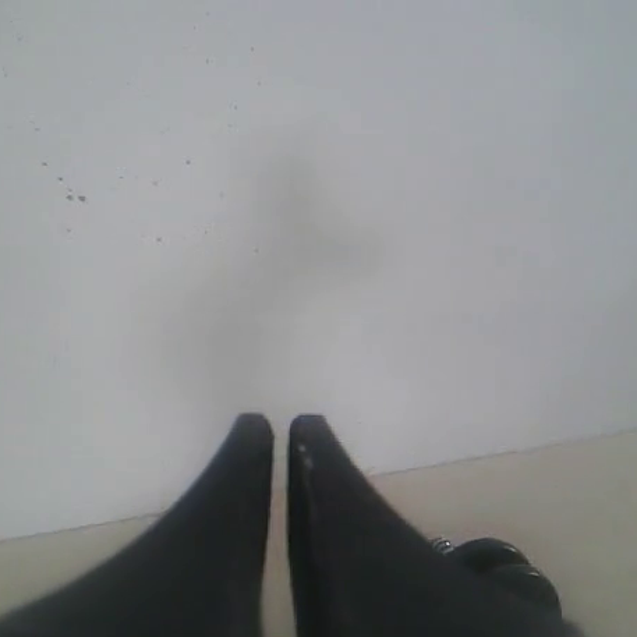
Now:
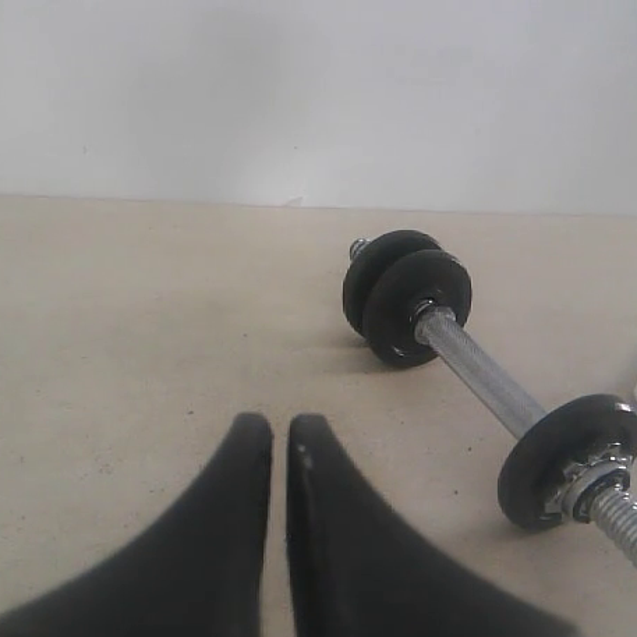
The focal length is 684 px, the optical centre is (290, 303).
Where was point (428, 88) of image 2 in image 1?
[477, 351]
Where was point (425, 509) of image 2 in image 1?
out of view
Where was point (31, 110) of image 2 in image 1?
[116, 450]
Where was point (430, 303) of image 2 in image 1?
hidden
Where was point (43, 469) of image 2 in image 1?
out of view
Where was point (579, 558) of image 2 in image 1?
out of view
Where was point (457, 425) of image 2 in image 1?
out of view
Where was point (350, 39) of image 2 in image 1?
[394, 329]
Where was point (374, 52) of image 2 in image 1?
[418, 334]
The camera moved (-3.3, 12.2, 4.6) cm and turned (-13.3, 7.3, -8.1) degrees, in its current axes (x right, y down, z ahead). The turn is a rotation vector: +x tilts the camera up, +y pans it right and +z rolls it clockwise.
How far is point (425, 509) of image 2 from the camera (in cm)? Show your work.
Same point in image 1: out of view, so can't triangulate
Depth by eye ~ 39.9 cm
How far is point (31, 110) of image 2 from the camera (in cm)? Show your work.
Same point in image 1: (116, 450)
Lens distortion: small
With the camera's turn undone = (116, 450) rotated by (13.3, -7.3, 8.1) degrees = (15, 259)
Shift in y = 259 - 110 = 149 px
Pixels from centre = 259 - 303 = -44 px
Depth = (focal length * move down - pixels from centre * move ahead) / shift = (684 * 12.2 - (-44) * 4.6) / 149 = (8344.8 - (-202.4)) / 149 = 8547.2 / 149 = 57.4 cm
